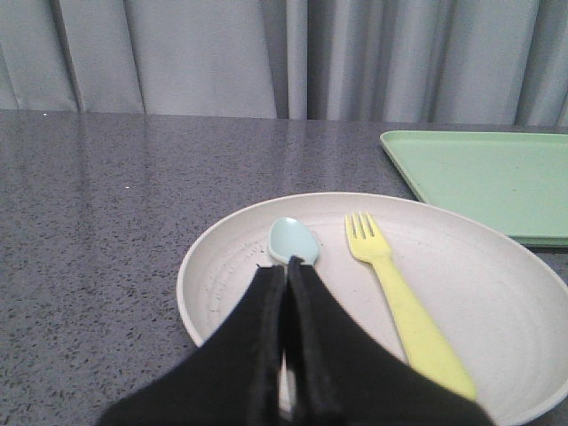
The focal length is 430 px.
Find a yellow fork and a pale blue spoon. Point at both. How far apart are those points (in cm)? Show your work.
Yellow fork: pixel (399, 306), depth: about 23.7 cm
Pale blue spoon: pixel (293, 240), depth: about 29.2 cm
Gap in the image plane: about 6.4 cm
Depth gap = 29.2 - 23.7 = 5.5 cm
Total distance = sqrt(gap in the image plane^2 + depth gap^2) = sqrt(6.4^2 + 5.5^2) = 8.4 cm
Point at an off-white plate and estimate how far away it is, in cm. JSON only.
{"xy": [497, 294], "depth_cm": 25.4}
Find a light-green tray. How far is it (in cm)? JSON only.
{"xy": [488, 177], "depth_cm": 43.1}
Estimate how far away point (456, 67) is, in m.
0.637
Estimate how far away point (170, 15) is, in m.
0.587
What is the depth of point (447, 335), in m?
0.228
